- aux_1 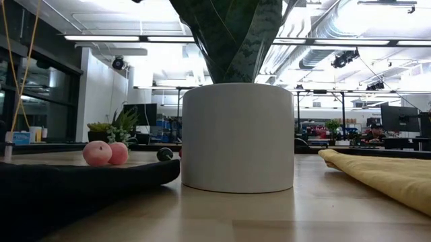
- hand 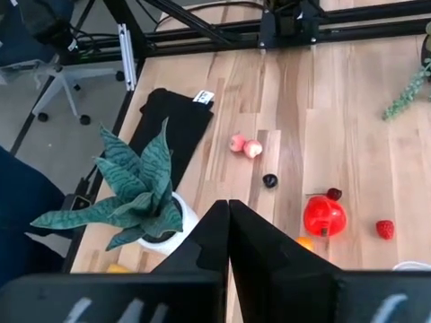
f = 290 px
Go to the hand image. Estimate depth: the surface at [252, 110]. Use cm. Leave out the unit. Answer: 60.5
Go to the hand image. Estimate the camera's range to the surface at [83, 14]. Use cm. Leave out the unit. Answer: 250.5
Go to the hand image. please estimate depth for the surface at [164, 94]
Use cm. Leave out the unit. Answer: 63.8
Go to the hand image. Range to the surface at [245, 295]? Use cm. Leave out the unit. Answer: 8.0
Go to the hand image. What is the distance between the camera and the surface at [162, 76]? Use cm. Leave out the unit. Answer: 71.9
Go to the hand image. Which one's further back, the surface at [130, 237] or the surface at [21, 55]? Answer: surface at [21, 55]
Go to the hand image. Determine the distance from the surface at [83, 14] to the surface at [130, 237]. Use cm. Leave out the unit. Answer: 277.0
